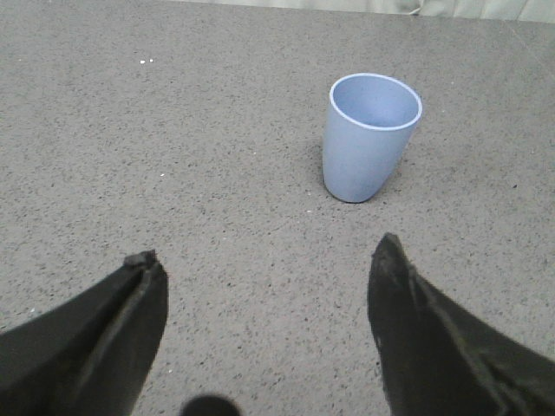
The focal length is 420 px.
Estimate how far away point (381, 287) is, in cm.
10.6
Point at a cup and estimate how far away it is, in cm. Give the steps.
Position in the image: (375, 110)
Opposite edges: (363, 201), (379, 74)
Apparent size = √((379 − 363)² + (201 − 74)²) = 128 px
True size ≈ 11.9 cm
Depth = focal length × true size ÷ apparent size = 420 × 11.9 ÷ 128 = 39.0 cm
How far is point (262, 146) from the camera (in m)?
0.468
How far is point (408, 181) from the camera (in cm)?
44.8
